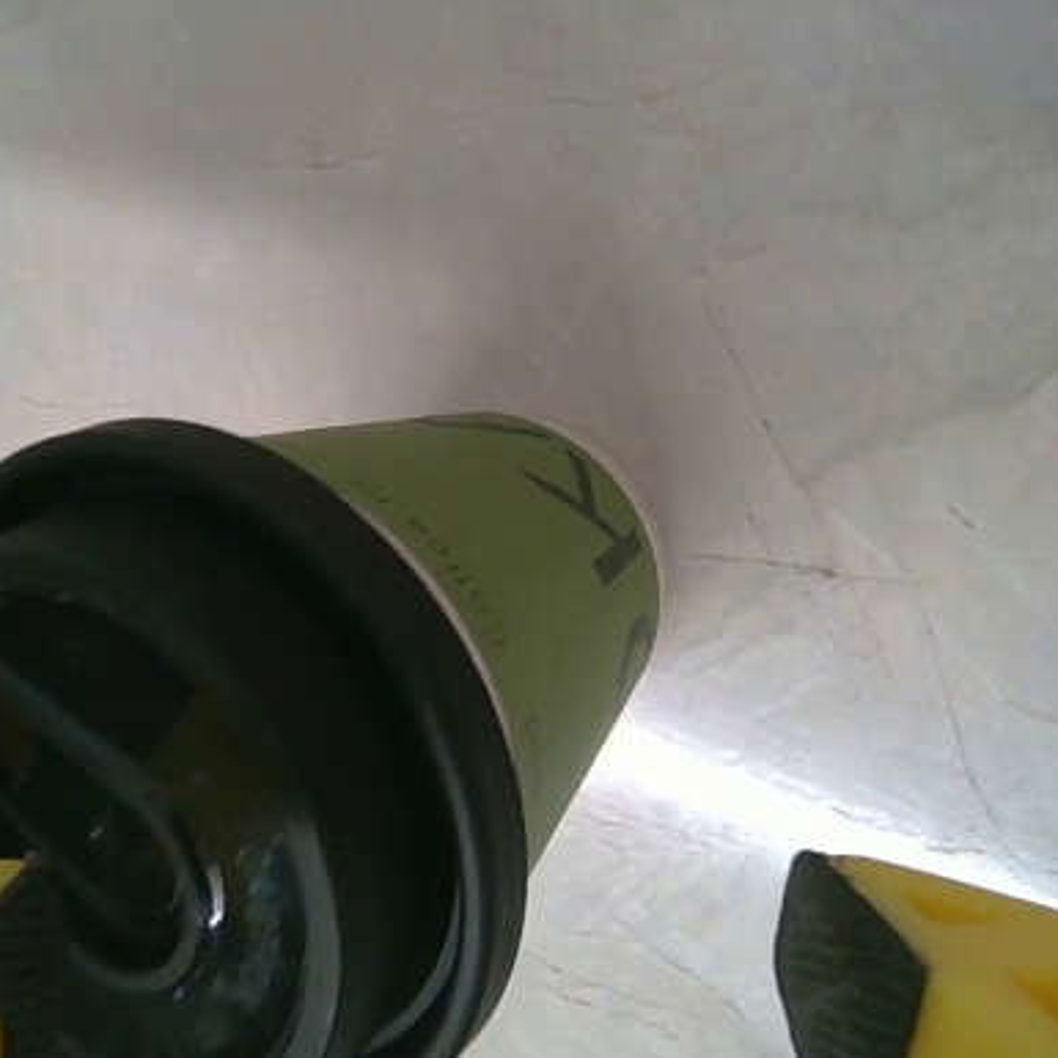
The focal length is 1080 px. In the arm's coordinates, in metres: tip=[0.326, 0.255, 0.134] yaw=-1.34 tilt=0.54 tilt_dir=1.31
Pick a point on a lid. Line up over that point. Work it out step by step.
Lid: at (171, 781)
Going straight down, the gripper lands at: (494, 830)
Error right in the image ≈ -0.030 m
Error up in the image ≈ 0.005 m
Image right, in the arm's axes = (cos(yaw), sin(yaw)) = (cos(-1.34), sin(-1.34)) = (0.229, -0.973)
Image up, in the arm's axes = (-sin(yaw), cos(yaw)) = (0.973, 0.229)
Move = error right × image right + error up × image up = -0.030 × (0.229, -0.973) + 0.005 × (0.973, 0.229) = (-0.002, 0.030) m
Target = tip + move = (0.326, 0.255) + (-0.002, 0.030) = (0.324, 0.285) m
Length of the move = √((-0.002)² + 0.030²) = 0.030 m
Lined up before the move (within 0.02 m)? 0.030 ≥ 0.02, so no
